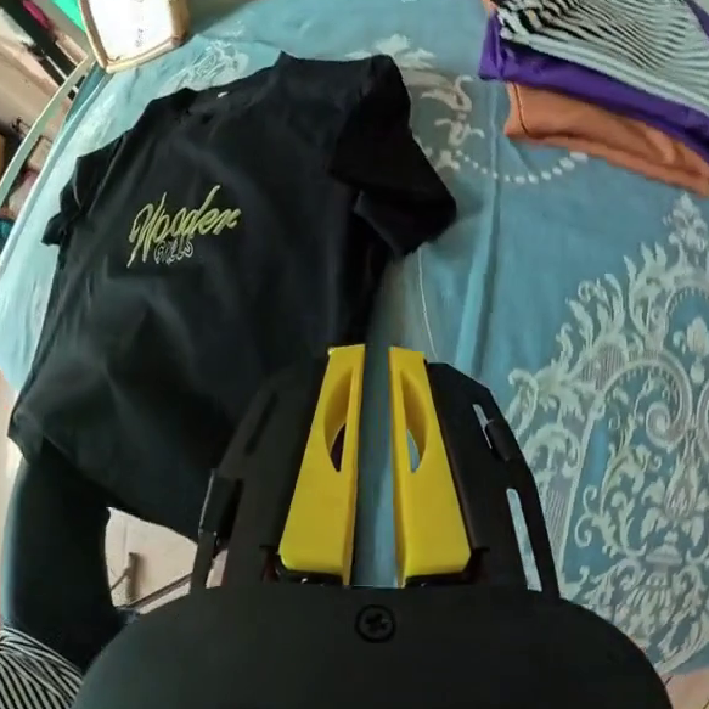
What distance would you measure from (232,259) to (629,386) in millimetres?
453

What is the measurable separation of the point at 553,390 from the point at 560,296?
9.3cm

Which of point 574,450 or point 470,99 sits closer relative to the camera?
point 574,450

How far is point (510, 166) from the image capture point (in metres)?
0.33

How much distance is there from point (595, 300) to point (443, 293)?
15.4 cm

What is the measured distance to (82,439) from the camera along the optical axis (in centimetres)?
39.4

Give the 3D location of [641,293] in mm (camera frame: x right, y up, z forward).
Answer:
(288, 63, 264)

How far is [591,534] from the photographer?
238mm

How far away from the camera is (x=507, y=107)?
343 millimetres

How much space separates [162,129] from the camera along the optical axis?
0.50m

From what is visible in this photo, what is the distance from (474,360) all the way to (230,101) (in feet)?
1.88

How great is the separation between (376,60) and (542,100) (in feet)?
0.85

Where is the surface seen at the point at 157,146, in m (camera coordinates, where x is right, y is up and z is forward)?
(-0.364, 0.376, 0.497)

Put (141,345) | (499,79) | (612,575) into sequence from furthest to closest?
(141,345), (499,79), (612,575)

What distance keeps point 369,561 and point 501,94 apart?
0.58m

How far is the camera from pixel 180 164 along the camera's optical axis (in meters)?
0.47

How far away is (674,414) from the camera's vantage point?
23.6cm

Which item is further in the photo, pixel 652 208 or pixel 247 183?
pixel 247 183

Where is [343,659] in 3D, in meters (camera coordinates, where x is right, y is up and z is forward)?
(-0.003, -0.046, 0.039)

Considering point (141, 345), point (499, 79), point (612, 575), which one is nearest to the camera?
point (612, 575)

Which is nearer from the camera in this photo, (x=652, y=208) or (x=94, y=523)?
(x=652, y=208)

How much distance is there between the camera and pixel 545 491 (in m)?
0.26

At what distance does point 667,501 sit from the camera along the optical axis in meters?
0.22
